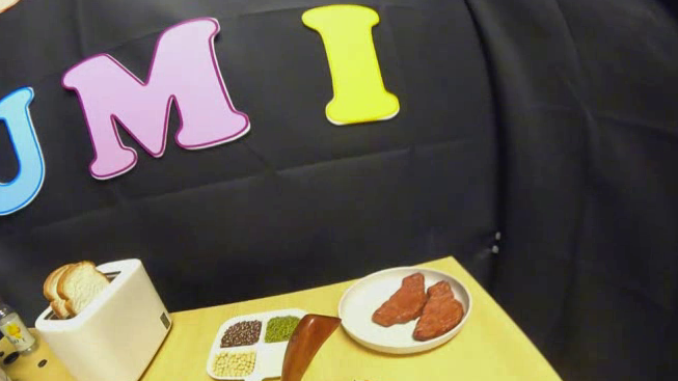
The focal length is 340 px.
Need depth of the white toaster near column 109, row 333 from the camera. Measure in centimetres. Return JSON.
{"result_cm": 34.2}
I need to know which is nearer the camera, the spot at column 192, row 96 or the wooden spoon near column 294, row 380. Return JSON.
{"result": "wooden spoon near column 294, row 380"}
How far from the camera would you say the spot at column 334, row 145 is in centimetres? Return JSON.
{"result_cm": 69.9}
